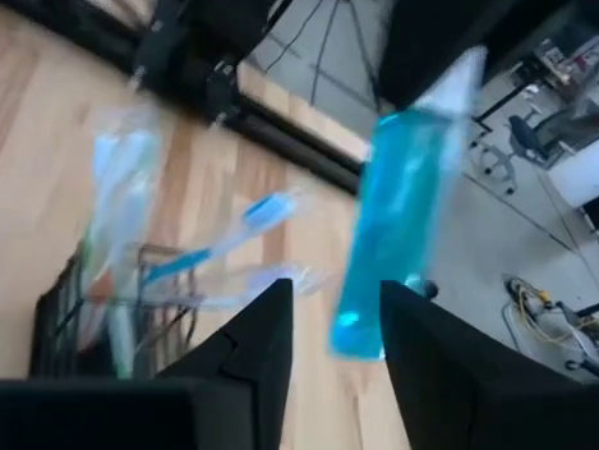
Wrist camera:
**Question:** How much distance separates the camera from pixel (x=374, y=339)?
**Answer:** 10.9 cm

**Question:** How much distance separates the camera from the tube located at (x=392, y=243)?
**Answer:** 10.9 cm

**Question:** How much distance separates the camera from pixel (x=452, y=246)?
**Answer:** 294.2 cm

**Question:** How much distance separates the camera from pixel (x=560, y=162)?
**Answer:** 484.1 cm

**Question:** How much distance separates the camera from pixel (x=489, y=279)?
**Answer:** 303.4 cm

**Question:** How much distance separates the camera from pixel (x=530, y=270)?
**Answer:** 362.8 cm

